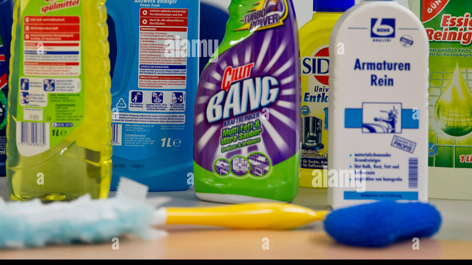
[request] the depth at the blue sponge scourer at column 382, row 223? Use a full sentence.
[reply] The image puts the blue sponge scourer at column 382, row 223 at a depth of 788 mm.
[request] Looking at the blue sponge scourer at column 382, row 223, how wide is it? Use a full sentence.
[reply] The breadth of the blue sponge scourer at column 382, row 223 is about 33 mm.
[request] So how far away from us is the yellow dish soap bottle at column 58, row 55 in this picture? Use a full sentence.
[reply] Looking through the camera, the yellow dish soap bottle at column 58, row 55 is about 881 mm away.
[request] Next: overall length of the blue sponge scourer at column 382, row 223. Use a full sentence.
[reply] The true length of the blue sponge scourer at column 382, row 223, not its pixel size, is 87 mm.
